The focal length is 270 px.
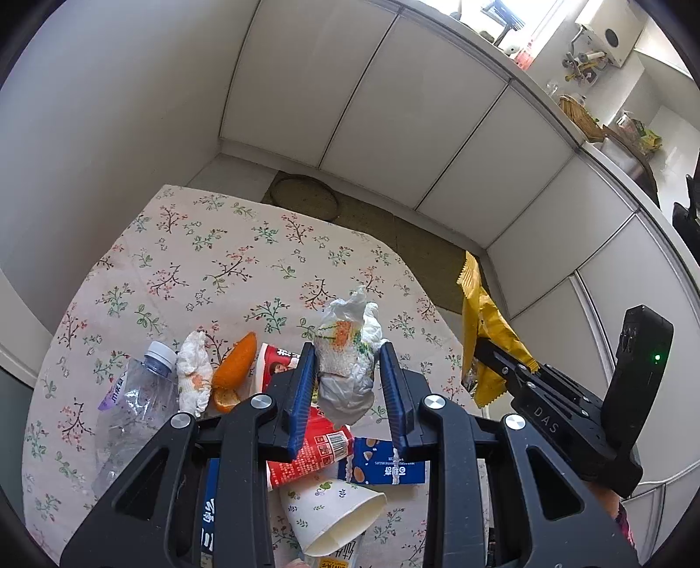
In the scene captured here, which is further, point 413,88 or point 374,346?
point 413,88

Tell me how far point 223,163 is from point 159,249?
0.72 meters

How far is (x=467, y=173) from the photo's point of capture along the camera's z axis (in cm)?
85.1

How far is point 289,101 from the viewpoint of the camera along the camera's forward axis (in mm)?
701

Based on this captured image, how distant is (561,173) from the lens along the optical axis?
2.428 feet

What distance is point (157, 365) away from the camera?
20.0 centimetres

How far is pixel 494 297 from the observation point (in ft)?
3.42

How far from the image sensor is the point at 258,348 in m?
0.29

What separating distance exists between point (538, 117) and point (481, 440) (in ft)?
3.40

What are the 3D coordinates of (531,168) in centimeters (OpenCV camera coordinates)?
(68.6, -44.3, 77.5)

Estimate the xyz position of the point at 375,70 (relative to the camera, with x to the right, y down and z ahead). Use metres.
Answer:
(0.078, -0.637, 0.609)

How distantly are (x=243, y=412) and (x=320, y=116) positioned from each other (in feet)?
2.93

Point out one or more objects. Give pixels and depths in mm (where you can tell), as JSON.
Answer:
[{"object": "blue biscuit wrapper", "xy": [381, 468], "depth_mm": 246}, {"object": "floral table", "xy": [197, 262], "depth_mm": 311}, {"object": "crumpled white tissue", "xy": [348, 350], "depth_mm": 112}, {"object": "clear plastic bottle", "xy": [131, 406]}, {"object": "paper cup", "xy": [337, 516], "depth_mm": 153}, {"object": "red noodle cup", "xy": [306, 455], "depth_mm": 196}]

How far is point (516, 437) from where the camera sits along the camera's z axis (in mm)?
54

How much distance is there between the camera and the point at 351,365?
0.11 meters

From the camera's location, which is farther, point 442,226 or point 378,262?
point 442,226

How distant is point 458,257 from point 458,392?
33.49 inches

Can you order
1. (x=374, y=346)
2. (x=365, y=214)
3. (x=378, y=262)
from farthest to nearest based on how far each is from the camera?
1. (x=365, y=214)
2. (x=378, y=262)
3. (x=374, y=346)
